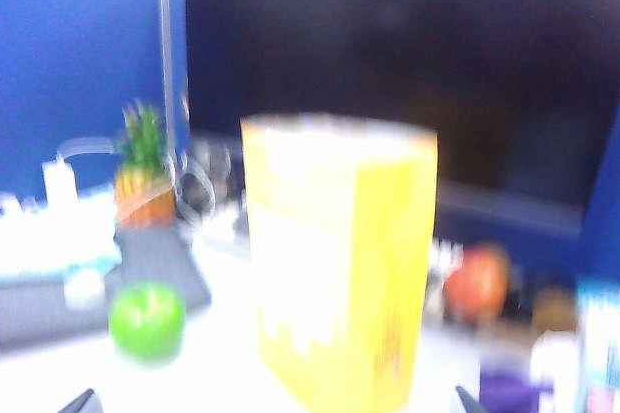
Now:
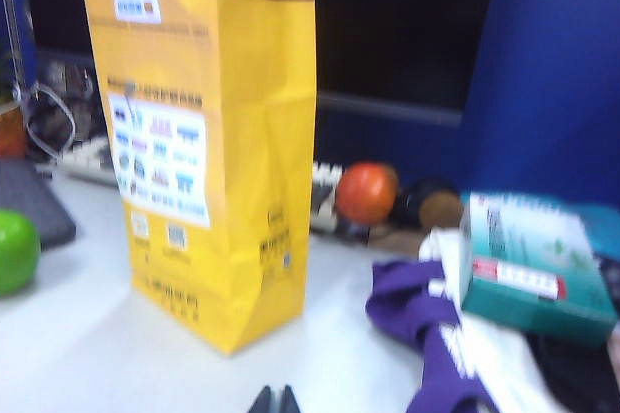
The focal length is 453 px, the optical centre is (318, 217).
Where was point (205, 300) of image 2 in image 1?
[322, 399]
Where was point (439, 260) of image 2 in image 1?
[550, 386]
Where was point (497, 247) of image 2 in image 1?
[614, 378]
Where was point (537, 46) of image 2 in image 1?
out of view
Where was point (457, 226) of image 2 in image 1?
[572, 333]
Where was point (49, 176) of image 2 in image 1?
[191, 244]
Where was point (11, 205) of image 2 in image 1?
[164, 275]
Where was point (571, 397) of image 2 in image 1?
out of view
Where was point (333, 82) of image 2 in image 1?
[447, 179]
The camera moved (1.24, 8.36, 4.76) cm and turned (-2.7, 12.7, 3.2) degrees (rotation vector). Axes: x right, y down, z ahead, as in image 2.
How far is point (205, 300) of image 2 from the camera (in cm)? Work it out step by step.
In image 1: (322, 399)
Lens distortion: small
Corrected for the turn = (322, 399) rotated by (2.7, -12.7, -3.2) degrees = (231, 380)
Disparity in y = 380 − 300 = 80 px
Pixels from centre = 380 − 217 = 163 px
Depth = (focal length × move down − pixels from centre × move ahead) / disparity = (453 × 8.36 − 163 × 4.76) / 80 = (3787.08 − 775.88) / 80 = 3011.2 / 80 = 37.6 cm
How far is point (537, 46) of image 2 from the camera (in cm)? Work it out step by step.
In image 1: out of view, so can't triangulate
Depth by eye ≈ 59.0 cm
